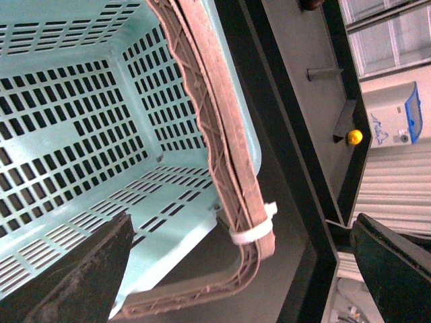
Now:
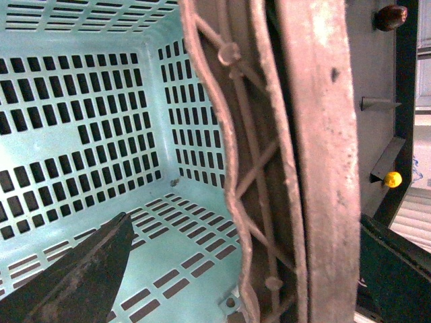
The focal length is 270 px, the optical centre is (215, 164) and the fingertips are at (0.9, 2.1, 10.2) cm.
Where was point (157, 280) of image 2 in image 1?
[162, 210]
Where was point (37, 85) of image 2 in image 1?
[36, 94]
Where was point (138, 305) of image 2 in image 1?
[152, 224]
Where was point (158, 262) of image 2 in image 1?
[160, 202]
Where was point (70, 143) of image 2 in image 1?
[70, 136]
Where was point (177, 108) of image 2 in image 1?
[148, 95]
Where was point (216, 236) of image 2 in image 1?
[199, 179]
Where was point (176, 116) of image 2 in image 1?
[149, 102]
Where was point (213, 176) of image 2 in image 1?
[188, 141]
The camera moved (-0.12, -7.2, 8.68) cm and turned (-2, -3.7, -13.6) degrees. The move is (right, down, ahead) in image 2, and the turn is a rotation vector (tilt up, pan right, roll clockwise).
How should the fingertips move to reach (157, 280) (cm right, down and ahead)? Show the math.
Same point in image 1: (162, 210)
Lens distortion: small
Without the rotation = (162, 210) rotated by (2, 3.7, 13.6) degrees = (172, 189)
Disparity in y = 189 − 280 = -91 px
Pixels from centre = 189 − 164 = 25 px
Depth = (focal length × move down − pixels from centre × move ahead) / disparity = (270 × (-7.2) − 25 × 8.68) / (-91) = (-1944 − 217) / (-91) = -2161 / (-91) = 23.7 cm
Right of the camera = (x − centre x) × depth / focal length = (157 − 215) × 23.7 / 270 = -5.1 cm
Down from the camera = (y − centre y) × depth / focal length = (280 − 164) × 23.7 / 270 = 10.2 cm
From the fingertips = (right, down, depth) − fingertips = (-5.1, 10.2, 23.7) − (0.9, 2.1, 10.2) = (-6.0, 8.1, 13.5) cm
Between the fingers? no
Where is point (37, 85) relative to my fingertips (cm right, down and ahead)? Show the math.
Same point in image 1: (36, 94)
Lens distortion: small
Without the rotation = (36, 94) rotated by (2, 3.7, 13.6) degrees = (80, 49)
Disparity in x = 80 − 37 = 43 px
Pixels from centre = 80 − 215 = -135 px
Depth = (focal length × move right − pixels from centre × move ahead) / disparity = (270 × (-0.12) − (-135) × 8.68) / 43 = (-32.4 − (-1171.8)) / 43 = 1139.4 / 43 = 26.5 cm
Right of the camera ≈ -17.7 cm
Down from the camera ≈ -7.9 cm
From the fingertips = (right, down, depth) − fingertips = (-17.7, -7.9, 26.5) − (0.9, 2.1, 10.2) = (-18.6, -10.0, 16.3) cm
Between the fingers? no
